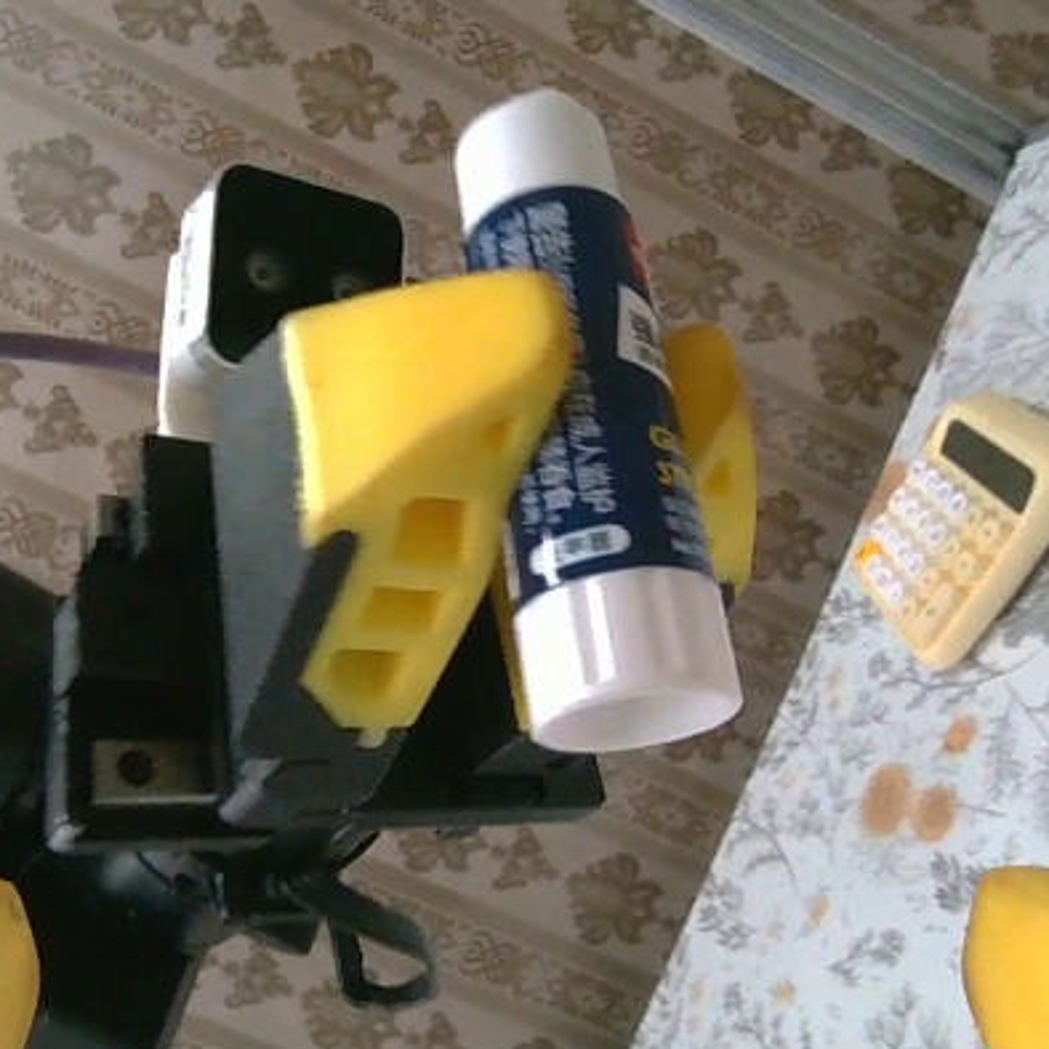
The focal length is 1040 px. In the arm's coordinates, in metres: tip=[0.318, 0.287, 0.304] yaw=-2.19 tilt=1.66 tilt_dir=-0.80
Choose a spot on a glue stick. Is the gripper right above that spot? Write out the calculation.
Glue stick: pixel (600, 427)
Going straight down, the gripper lands: right of the image
Offset right in the image ≈ 0.041 m (measured in the arm's xy plane; from this camera angle, the point appears left of the landing spot)
Offset up in the image ≈ 0.039 m
Image right, in the arm's axes = (cos(yaw), sin(yaw)) = (cos(-2.19), sin(-2.19)) = (-0.580, -0.814)
Image up, in the arm's axes = (-sin(yaw), cos(yaw)) = (0.814, -0.580)
Move = offset right * image right + offset up * image up = 0.041 * (-0.580, -0.814) + 0.039 * (0.814, -0.580) = (0.008, -0.056) m
New position = tip + move = (0.318, 0.287) + (0.008, -0.056) = (0.326, 0.231) m
Length of the move = sqrt(0.008^2 + (-0.056)^2) = 0.057 m
Lined up (within 0.02 m)? 0.057 >= 0.02, so no
